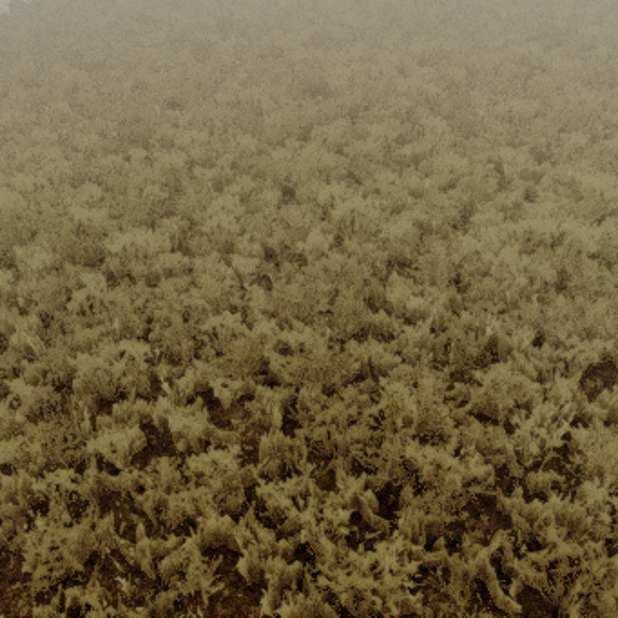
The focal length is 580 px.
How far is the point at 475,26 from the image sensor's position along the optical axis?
52.3 ft

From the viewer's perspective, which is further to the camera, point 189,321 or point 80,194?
point 80,194

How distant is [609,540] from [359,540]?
203 cm

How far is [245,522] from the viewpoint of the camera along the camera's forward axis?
5.14 m

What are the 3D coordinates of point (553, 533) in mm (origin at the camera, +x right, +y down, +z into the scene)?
(1734, 1573, 4682)

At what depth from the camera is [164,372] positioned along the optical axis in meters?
5.94

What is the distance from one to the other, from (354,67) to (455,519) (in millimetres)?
11467

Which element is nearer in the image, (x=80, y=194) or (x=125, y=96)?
(x=80, y=194)

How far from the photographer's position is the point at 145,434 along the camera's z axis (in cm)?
607

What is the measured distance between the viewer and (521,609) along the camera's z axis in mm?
4924

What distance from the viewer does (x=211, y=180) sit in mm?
9986

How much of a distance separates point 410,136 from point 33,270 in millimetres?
6996

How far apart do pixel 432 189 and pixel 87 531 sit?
248 inches

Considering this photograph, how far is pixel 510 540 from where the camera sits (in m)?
5.24

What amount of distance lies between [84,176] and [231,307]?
4.84 m

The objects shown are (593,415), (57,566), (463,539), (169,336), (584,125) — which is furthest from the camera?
(584,125)

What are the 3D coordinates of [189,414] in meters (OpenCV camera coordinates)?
(-1.24, 1.02, 5.98)

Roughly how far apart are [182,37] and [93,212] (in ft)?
36.5

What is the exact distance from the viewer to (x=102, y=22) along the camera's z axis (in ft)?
62.3

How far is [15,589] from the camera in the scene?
4.93 meters

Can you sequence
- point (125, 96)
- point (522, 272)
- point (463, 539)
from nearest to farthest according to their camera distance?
point (463, 539)
point (522, 272)
point (125, 96)

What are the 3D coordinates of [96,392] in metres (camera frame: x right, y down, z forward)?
(-2.34, 0.88, 6.32)

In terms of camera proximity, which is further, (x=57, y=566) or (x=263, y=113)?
(x=263, y=113)
